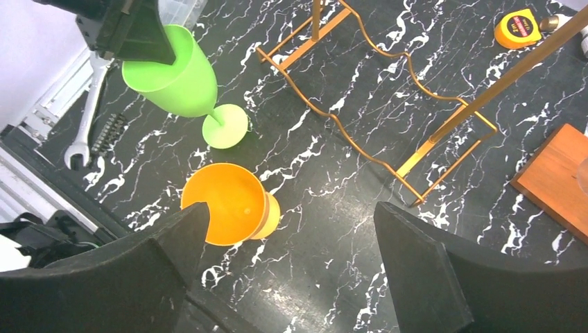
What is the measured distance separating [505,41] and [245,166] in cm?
46.1

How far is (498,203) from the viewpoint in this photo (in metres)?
0.437

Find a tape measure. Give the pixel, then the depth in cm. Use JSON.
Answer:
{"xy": [516, 28], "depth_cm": 47.2}

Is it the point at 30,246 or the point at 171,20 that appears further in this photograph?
the point at 171,20

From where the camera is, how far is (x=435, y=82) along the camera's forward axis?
1.582 ft

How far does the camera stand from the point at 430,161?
1.496 feet

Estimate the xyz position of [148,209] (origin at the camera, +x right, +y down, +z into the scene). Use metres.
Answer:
(-0.228, 0.063, 0.467)

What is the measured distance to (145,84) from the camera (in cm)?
33.6

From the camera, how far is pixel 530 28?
18.51 inches

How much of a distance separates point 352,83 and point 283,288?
1.103 feet

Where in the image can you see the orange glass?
(225, 204)

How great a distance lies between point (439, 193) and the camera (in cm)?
44.5

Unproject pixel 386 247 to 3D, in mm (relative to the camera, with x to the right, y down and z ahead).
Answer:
(40, 34, 131)

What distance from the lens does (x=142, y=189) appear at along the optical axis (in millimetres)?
474

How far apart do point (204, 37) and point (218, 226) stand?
14.38 inches

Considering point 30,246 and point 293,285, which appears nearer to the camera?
point 30,246

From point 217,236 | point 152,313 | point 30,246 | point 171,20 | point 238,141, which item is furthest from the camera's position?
point 171,20

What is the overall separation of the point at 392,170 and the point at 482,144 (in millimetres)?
149

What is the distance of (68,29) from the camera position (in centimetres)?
54.0

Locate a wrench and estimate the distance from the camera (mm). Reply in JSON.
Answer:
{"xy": [87, 125], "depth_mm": 496}
